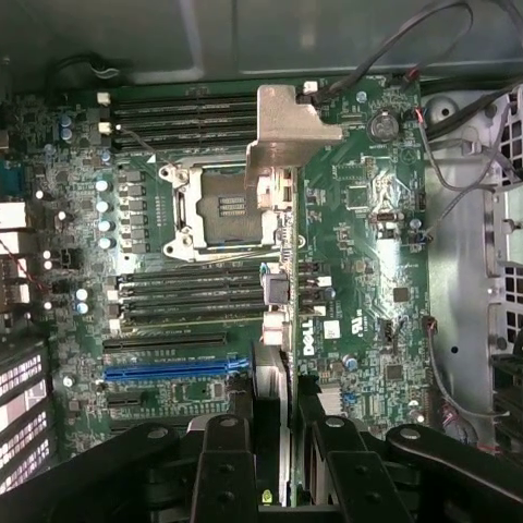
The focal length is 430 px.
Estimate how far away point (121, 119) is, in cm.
30.5
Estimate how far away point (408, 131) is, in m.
0.314
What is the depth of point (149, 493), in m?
0.096
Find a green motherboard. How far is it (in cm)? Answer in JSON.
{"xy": [149, 340], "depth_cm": 31.0}
